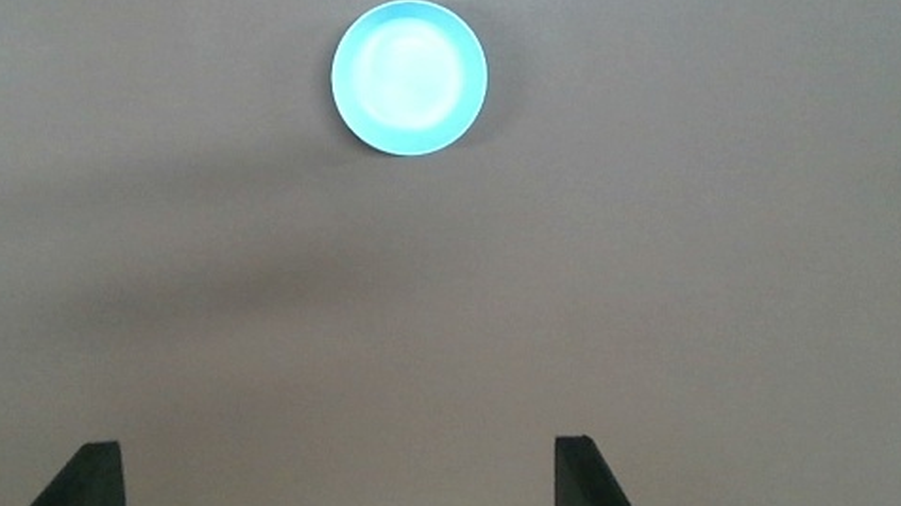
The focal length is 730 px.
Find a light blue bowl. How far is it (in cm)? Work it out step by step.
Location: (410, 68)
Edge pixels: (409, 0), (409, 155)
Size in the image = 155 - 0 = 155 px
Physical size ≈ 12.2 cm
Distance from the camera = focal length · physical size / size in the image = 730 · 12.2 / 155 = 57.5 cm
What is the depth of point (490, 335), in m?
0.65
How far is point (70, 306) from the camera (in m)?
0.64
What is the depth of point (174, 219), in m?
0.63
